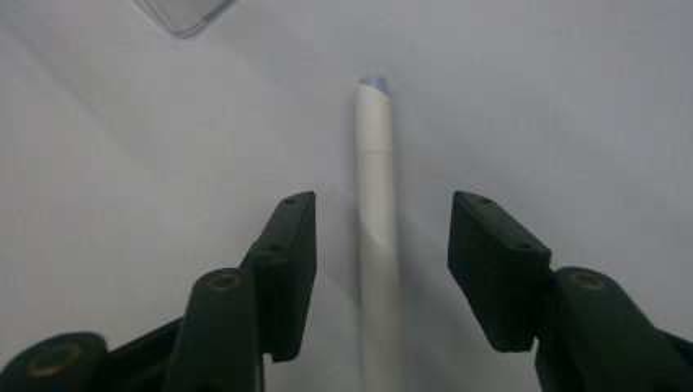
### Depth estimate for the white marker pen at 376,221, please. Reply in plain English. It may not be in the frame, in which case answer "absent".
The depth is 109 millimetres.

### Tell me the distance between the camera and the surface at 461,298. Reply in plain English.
The camera is 120 millimetres from the surface at 461,298.

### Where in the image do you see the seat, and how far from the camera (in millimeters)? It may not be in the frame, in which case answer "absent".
absent

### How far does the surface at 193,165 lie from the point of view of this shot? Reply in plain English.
I'd say 128 millimetres.

